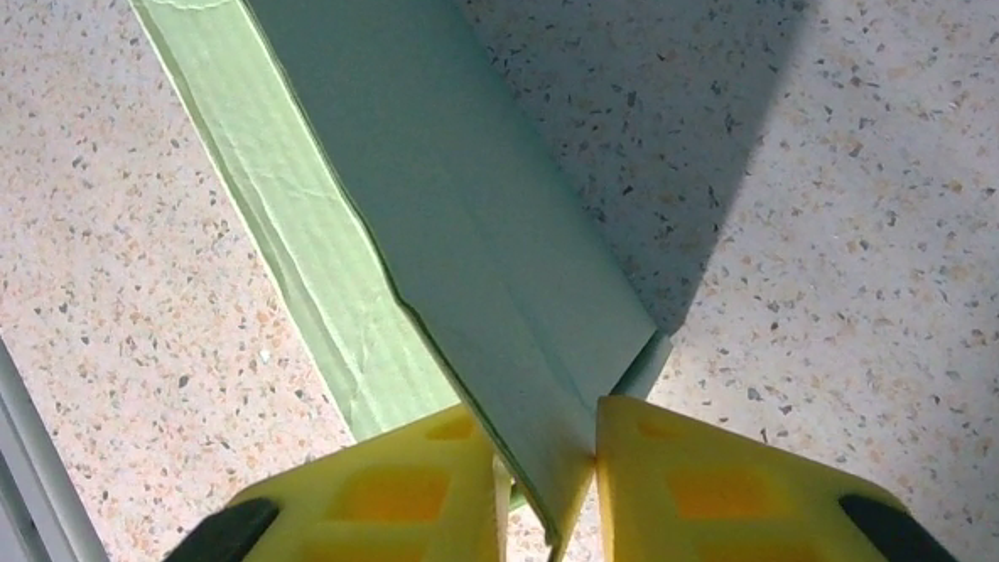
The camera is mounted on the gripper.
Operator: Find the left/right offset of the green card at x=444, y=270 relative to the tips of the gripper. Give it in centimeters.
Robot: left: 1.5 cm
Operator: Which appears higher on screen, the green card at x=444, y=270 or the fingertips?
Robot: the green card at x=444, y=270
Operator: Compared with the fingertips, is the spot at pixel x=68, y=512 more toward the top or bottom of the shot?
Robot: bottom
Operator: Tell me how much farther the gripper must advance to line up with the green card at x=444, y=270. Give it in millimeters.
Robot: 8 mm
